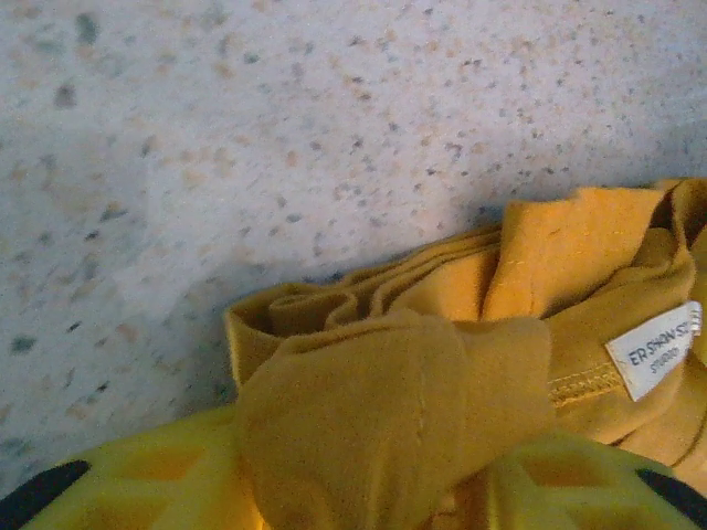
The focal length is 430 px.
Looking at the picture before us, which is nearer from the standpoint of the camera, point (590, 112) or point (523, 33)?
point (523, 33)

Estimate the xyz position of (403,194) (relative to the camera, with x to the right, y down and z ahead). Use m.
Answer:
(0.013, -0.018, 0.109)

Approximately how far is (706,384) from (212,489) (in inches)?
6.65

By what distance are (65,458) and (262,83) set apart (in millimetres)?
78

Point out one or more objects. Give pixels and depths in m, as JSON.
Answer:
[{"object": "white sewn label", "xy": [654, 350], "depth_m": 0.129}]

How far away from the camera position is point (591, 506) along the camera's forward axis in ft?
0.185

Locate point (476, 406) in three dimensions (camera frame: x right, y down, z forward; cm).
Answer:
(1.9, 2.2, 6.6)

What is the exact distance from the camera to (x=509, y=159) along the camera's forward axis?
13.1cm

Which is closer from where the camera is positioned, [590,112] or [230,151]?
[230,151]

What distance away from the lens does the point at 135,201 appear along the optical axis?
75mm

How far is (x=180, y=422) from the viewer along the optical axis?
0.077 metres

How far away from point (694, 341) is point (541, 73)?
0.340ft

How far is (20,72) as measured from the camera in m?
0.065

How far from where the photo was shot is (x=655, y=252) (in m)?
0.147

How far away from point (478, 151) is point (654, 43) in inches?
4.64

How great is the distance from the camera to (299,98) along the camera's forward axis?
91mm

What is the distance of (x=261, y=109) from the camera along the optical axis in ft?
0.283

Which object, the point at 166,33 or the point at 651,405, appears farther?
the point at 651,405
